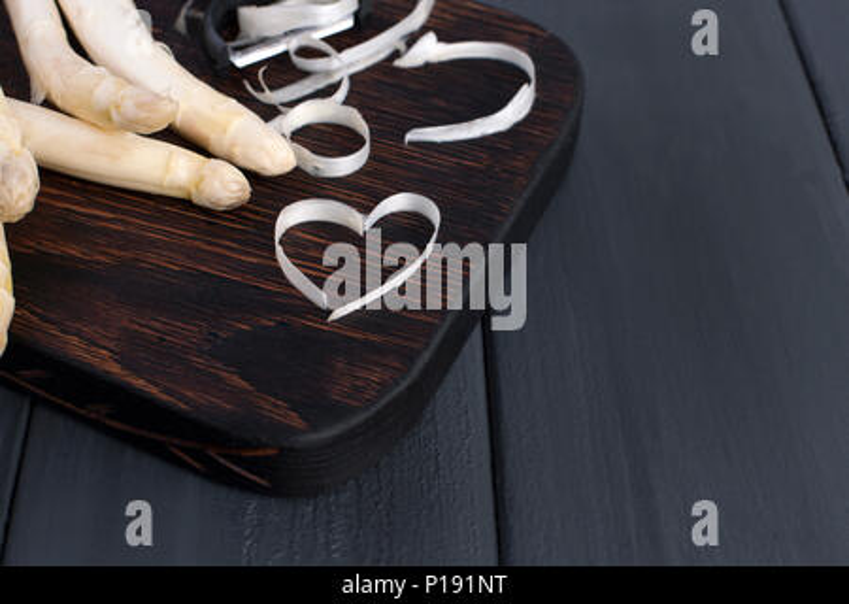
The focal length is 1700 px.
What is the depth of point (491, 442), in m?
0.611
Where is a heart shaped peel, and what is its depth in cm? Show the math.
Pixel: (361, 229)
Opposite edges: (278, 259), (440, 221)
Size in pixels = sqrt((440 - 278)^2 + (259 - 221)^2) = 166 px
Physical size: about 6.2 cm
Distance from the camera = focal length * physical size / size in pixels = 1700 * 6.2 / 166 = 63.5 cm
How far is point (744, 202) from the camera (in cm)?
69.4
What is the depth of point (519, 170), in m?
0.653
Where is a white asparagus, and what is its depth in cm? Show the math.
Pixel: (127, 159)
Opposite edges: (12, 114), (249, 195)
Size in pixels = sqrt((249 - 12)^2 + (195 - 114)^2) = 250 px
Physical size: about 9.2 cm
Distance from the camera = focal length * physical size / size in pixels = 1700 * 9.2 / 250 = 62.6 cm
